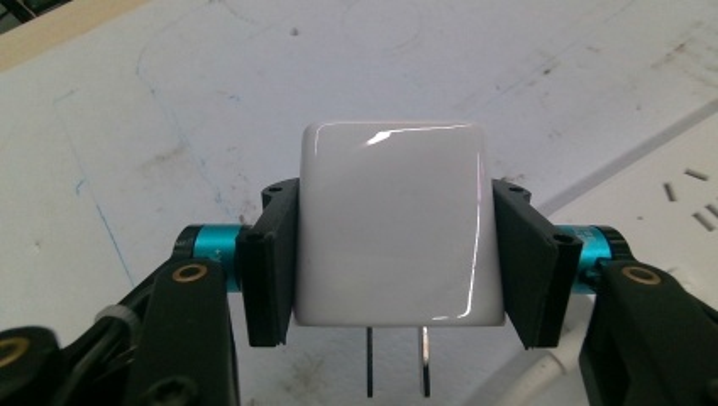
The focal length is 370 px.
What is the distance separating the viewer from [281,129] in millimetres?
200

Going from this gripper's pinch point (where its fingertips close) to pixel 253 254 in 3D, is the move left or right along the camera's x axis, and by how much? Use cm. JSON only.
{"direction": "left", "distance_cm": 2.8}

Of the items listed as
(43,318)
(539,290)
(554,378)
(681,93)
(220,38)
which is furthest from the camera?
(220,38)

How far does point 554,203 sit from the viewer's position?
17.1cm

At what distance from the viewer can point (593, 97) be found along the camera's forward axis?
7.60 inches

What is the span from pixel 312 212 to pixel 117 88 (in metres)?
0.210

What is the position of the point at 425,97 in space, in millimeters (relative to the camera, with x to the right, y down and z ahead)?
(36, -58, 201)

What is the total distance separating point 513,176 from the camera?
17.8 cm

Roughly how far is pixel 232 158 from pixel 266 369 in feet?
0.349

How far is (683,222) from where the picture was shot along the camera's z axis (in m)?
0.133

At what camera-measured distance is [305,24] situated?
0.231 metres

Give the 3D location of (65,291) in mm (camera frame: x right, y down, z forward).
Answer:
(-139, 42, 172)

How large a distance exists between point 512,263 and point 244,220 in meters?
0.136

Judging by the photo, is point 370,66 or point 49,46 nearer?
point 370,66

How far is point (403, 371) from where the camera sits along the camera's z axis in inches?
5.80

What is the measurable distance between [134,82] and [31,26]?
105 mm

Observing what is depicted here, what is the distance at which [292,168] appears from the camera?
189mm

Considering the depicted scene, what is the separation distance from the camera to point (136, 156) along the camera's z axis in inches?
7.88

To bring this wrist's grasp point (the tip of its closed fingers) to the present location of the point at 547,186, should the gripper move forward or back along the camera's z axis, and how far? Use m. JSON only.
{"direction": "forward", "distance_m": 0.061}

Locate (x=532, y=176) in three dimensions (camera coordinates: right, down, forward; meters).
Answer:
(0.084, -0.013, 0.177)

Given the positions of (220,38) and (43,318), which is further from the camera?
(220,38)

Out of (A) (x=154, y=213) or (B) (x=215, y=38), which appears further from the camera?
(B) (x=215, y=38)

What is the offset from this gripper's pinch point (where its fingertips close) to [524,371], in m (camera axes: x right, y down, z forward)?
(0.055, 0.058, 0.029)

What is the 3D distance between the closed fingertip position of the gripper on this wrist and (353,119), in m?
0.102

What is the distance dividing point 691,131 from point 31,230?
0.308 metres

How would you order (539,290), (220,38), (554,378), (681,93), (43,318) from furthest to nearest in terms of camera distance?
(220,38)
(681,93)
(43,318)
(554,378)
(539,290)

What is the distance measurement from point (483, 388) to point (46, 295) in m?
0.200
